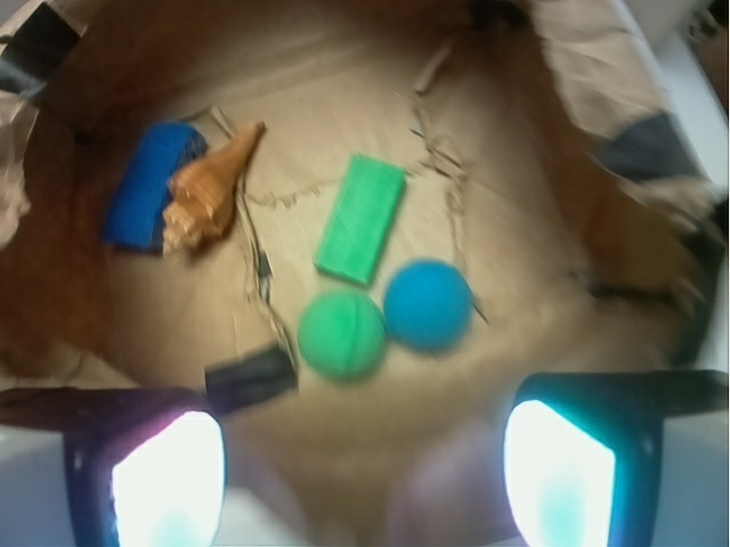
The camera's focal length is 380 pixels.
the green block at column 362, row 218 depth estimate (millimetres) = 194
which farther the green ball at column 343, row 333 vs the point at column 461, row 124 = point at column 461, row 124
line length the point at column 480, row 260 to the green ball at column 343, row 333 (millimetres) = 80
